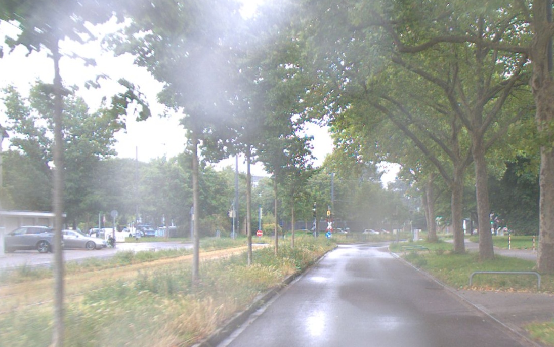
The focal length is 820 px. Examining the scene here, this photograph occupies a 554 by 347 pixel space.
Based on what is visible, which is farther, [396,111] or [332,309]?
[396,111]

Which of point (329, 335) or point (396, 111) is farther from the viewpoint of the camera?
point (396, 111)

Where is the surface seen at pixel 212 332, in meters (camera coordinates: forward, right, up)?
(10.80, -0.84, -1.99)

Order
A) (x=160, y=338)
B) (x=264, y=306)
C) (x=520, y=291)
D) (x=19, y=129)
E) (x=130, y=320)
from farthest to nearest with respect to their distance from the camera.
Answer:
(x=19, y=129), (x=520, y=291), (x=264, y=306), (x=130, y=320), (x=160, y=338)

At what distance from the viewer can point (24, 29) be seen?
779cm

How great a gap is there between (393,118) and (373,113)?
309cm

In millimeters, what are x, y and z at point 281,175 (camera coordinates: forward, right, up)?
(30302, 160, -81)

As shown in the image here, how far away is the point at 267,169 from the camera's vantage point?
36418 mm

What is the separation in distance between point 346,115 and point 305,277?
18.4 meters

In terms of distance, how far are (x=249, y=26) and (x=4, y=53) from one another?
7.21 meters

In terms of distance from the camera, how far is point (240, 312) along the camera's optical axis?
13345mm

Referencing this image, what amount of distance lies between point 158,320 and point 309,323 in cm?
302

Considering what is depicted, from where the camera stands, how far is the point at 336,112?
37880 millimetres

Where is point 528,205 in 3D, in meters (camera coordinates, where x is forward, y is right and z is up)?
(64.92, 20.46, -2.44)

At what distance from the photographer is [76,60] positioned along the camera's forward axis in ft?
28.3

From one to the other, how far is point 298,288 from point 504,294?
5.07 metres

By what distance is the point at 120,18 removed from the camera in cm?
860

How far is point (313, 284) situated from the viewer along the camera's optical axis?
70.2ft

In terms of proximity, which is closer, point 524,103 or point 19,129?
point 524,103

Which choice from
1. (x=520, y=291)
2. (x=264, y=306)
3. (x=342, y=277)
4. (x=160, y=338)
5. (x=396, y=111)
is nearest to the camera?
(x=160, y=338)

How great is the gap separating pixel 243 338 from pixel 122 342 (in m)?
2.28

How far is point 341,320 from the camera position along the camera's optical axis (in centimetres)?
1326

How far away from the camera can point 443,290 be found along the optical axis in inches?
790
